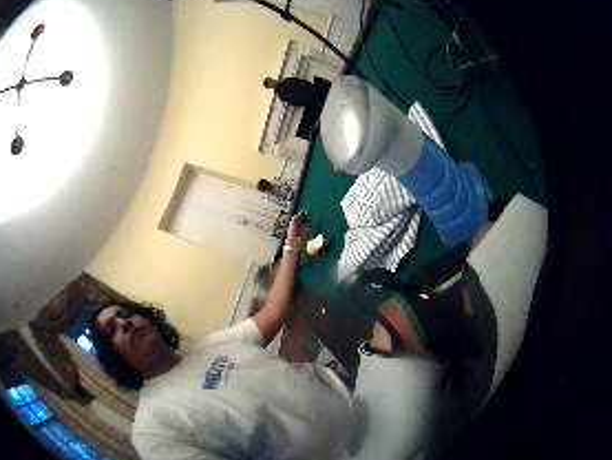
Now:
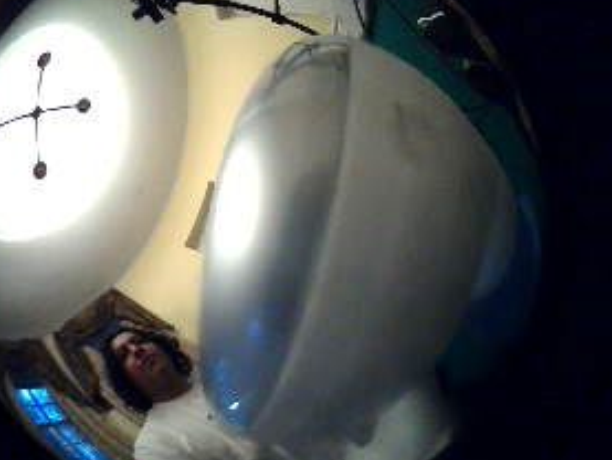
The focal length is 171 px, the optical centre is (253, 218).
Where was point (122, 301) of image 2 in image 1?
[94, 286]
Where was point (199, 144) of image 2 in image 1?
[178, 125]
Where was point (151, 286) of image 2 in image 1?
[122, 269]
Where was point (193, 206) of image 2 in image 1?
[167, 188]
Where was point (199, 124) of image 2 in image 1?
[180, 104]
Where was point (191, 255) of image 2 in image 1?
[164, 237]
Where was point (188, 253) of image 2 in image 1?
[161, 235]
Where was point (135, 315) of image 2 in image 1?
[109, 299]
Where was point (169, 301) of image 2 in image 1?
[141, 285]
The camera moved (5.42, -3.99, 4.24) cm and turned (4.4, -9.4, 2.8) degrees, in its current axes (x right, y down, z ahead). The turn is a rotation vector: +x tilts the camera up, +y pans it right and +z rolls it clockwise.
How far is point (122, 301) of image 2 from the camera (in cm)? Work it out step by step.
Match in image 1: (94, 286)
Lens distortion: too large to triangulate
Depth by eye ≈ 228.7 cm
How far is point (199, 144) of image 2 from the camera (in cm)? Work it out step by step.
Match in image 1: (178, 125)
Lens distortion: too large to triangulate
Depth by eye ≈ 348.9 cm
